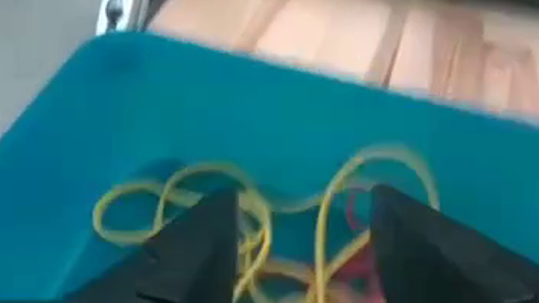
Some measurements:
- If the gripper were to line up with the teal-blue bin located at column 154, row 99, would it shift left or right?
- The answer is left.
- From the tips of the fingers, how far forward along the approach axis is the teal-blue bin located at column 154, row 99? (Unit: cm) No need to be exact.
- 9 centimetres along the approach axis.
